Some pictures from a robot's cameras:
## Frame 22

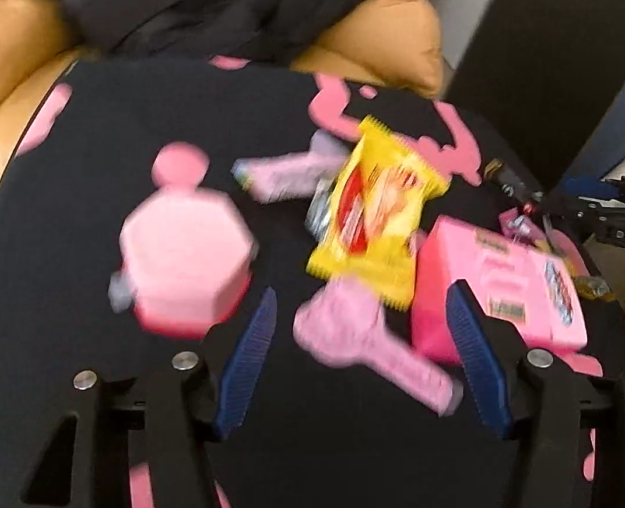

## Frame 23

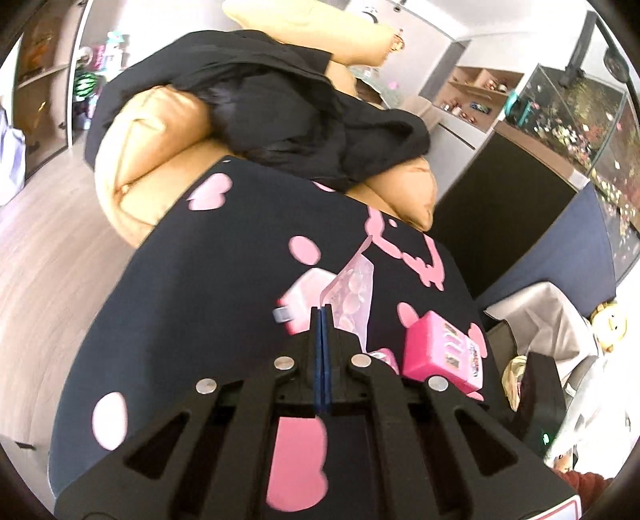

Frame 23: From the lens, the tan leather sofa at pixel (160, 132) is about 289 millimeters away.
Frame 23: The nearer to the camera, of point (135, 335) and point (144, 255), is point (135, 335).
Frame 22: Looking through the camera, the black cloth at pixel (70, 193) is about 186 millimeters away.
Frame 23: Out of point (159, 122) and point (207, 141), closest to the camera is point (159, 122).
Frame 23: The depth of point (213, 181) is 294 millimeters.
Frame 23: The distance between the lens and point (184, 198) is 271 millimeters.
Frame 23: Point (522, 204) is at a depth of 470 millimeters.
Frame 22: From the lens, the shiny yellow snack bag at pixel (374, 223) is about 225 millimeters away.
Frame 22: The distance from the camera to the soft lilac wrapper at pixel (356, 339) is 189 millimeters.
